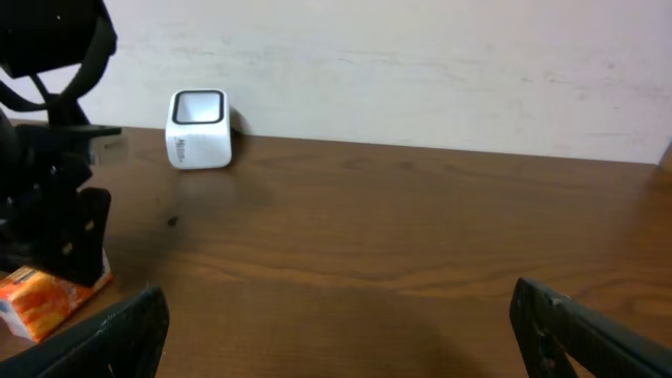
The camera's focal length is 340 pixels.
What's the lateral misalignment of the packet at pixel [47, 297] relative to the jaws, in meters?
left 0.217 m
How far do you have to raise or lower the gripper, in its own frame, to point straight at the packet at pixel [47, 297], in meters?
down 0.111 m
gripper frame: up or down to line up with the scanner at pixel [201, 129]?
down
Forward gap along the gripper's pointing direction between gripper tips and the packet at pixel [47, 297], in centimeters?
12.5 cm
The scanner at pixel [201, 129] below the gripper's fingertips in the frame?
no
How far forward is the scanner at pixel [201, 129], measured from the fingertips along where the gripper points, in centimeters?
39.3 cm
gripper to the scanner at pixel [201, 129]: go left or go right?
left
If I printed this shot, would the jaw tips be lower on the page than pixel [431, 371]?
no
